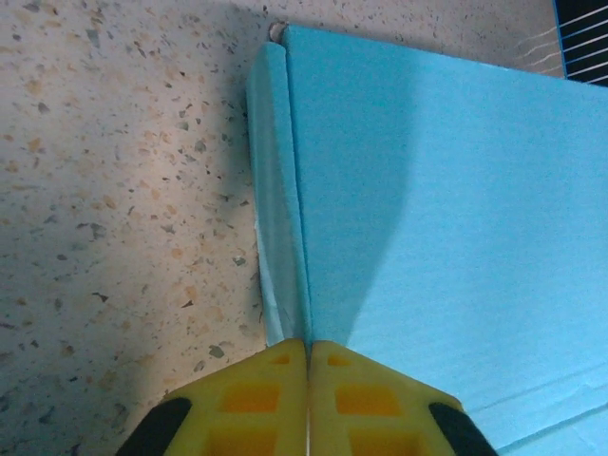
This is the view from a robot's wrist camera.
Please say distance from gripper finger tip until the box at pixel (x=275, y=190).
Options: 0.128 m | 0.048 m | 0.209 m | 0.078 m
0.048 m
